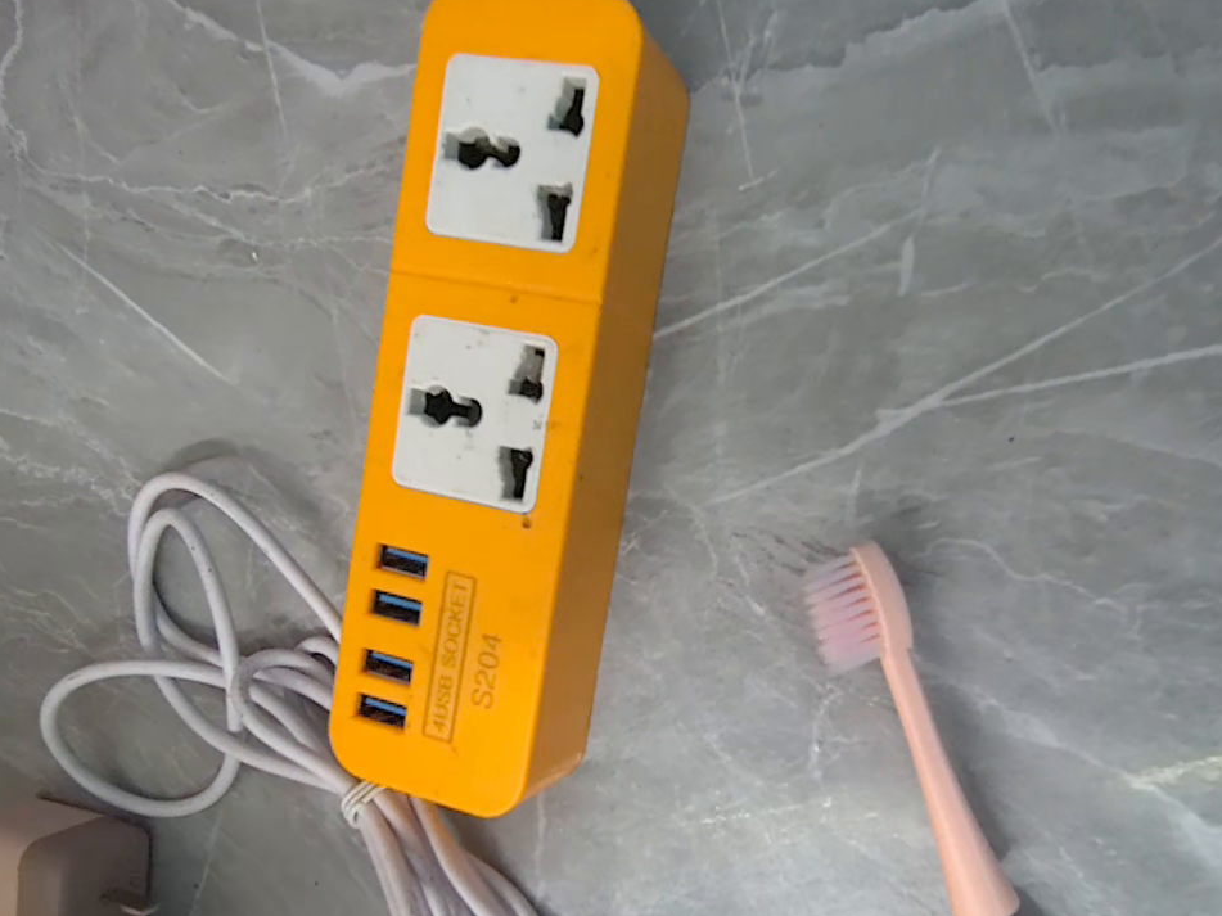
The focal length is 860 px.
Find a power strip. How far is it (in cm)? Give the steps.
Position in the image: (539, 193)
Opposite edges: (375, 379), (639, 415)
Apparent span = sqrt((639 - 375)^2 + (415 - 379)^2) = 266 px
Physical span: about 5.6 cm
Distance from the camera = focal length * physical span / apparent span = 860 * 5.6 / 266 = 18.1 cm
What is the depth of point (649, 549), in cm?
20.4
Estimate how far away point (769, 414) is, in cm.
19.6
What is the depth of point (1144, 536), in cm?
17.8
